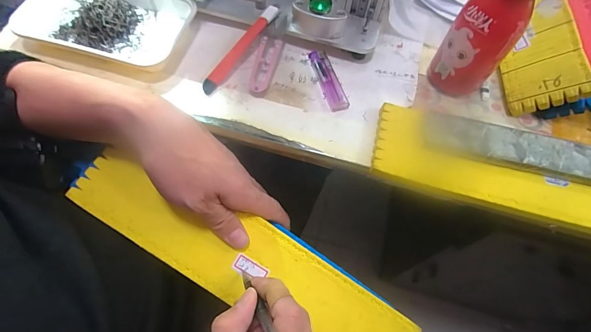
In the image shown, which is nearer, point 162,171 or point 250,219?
point 162,171

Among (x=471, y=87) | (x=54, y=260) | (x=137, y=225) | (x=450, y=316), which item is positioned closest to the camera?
(x=54, y=260)

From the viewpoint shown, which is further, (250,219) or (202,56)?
(202,56)

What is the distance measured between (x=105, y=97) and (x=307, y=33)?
0.689 ft

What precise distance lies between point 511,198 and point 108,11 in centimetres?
43.4

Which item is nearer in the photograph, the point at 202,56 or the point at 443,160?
the point at 443,160

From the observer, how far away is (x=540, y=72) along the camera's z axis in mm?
324

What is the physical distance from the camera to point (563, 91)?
0.30 metres

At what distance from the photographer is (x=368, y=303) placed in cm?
31.2

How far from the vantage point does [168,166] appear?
243 mm

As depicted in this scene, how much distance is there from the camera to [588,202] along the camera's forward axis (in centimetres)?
28.0

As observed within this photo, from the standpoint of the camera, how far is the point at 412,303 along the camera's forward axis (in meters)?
0.95

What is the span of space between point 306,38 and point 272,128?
0.12 meters

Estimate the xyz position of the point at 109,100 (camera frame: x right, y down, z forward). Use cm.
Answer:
(-13.9, -4.9, 24.2)

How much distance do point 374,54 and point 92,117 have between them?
28.6cm

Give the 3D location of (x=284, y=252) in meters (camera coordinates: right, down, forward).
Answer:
(-0.010, 0.082, 0.306)

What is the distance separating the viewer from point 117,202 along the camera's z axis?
286mm

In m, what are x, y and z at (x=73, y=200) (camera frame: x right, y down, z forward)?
(-0.192, 0.030, 0.281)

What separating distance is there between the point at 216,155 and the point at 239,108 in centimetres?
7.3

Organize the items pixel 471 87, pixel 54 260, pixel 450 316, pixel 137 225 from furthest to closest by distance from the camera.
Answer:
1. pixel 450 316
2. pixel 471 87
3. pixel 137 225
4. pixel 54 260

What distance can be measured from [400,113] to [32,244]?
12.55 inches

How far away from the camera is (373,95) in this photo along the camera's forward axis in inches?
13.22

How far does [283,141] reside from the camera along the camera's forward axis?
30.9 cm
